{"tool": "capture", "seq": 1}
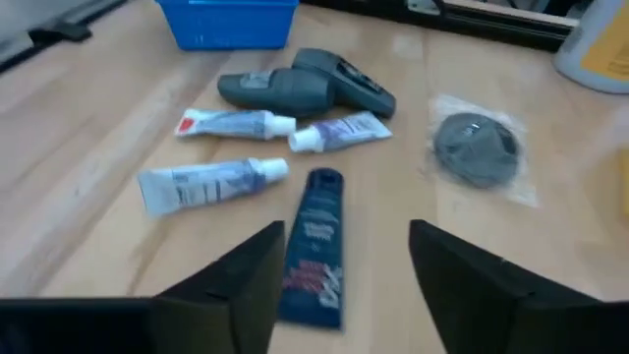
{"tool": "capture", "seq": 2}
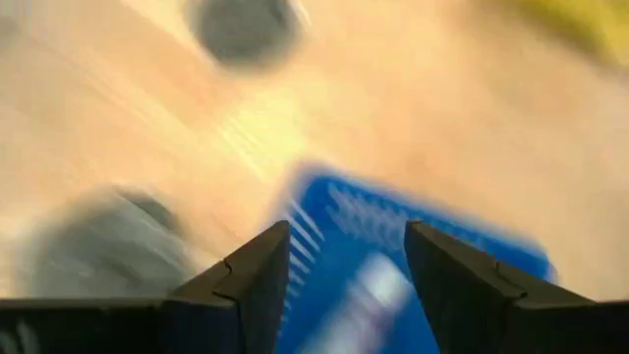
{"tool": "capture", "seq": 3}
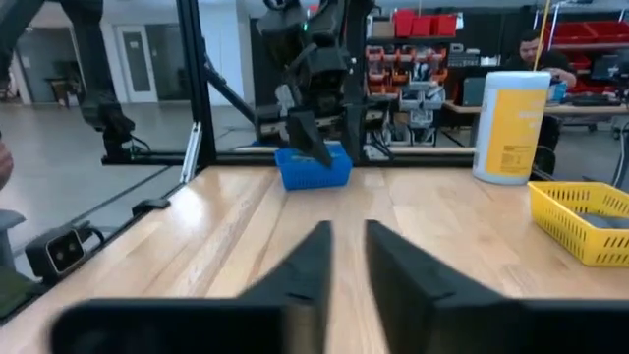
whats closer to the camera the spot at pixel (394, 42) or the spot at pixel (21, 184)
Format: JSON {"answer": "spot at pixel (394, 42)"}
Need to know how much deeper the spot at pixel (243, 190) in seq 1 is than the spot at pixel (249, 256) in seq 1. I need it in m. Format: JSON {"answer_m": 0.155}
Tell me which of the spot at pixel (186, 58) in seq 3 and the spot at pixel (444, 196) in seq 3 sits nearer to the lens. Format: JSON {"answer": "spot at pixel (444, 196) in seq 3"}
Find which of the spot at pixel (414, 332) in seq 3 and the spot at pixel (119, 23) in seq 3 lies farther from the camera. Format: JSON {"answer": "spot at pixel (119, 23) in seq 3"}
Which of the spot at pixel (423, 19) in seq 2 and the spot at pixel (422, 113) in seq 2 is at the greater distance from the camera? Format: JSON {"answer": "spot at pixel (423, 19) in seq 2"}
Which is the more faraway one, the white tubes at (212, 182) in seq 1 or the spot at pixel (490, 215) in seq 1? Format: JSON {"answer": "spot at pixel (490, 215) in seq 1"}
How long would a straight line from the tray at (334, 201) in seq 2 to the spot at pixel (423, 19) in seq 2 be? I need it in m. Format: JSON {"answer_m": 0.185}
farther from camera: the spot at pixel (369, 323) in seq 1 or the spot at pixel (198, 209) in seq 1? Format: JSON {"answer": "spot at pixel (198, 209) in seq 1"}
